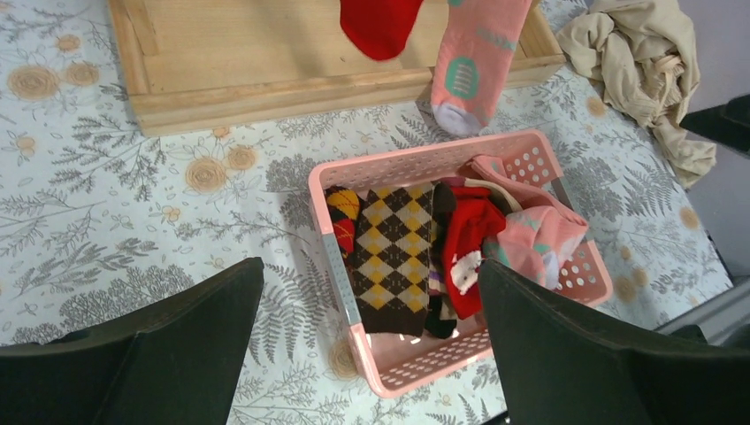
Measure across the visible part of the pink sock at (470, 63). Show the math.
Physical span ≈ 8.4 cm
Endpoints: (438, 57), (508, 70)
Apparent span = √((508 − 438)² + (70 − 57)²) = 71 px
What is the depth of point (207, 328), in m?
0.100
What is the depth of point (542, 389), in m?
0.093
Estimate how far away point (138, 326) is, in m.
0.080
